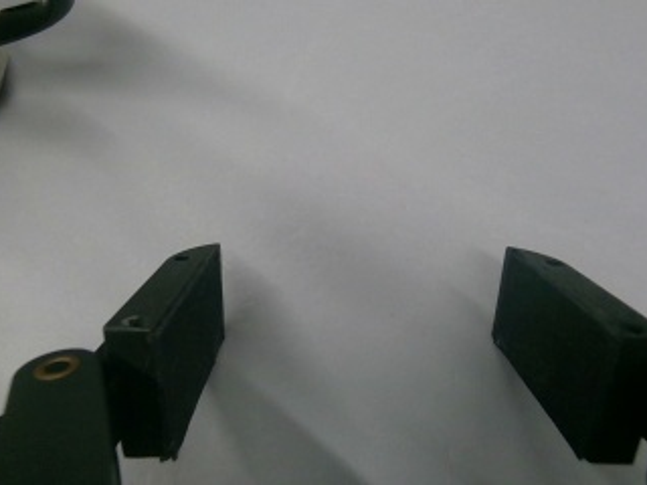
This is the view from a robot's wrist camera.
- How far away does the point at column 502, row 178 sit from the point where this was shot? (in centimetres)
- Roughly 13 cm from the viewpoint.
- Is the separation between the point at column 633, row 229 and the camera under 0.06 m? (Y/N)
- N
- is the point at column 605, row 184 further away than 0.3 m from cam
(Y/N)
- N
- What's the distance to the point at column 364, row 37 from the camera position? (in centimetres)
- The depth is 16 cm.
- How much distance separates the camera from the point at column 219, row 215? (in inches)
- Approximately 5 in.
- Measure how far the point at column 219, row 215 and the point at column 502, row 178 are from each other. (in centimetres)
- Estimated: 8 cm.
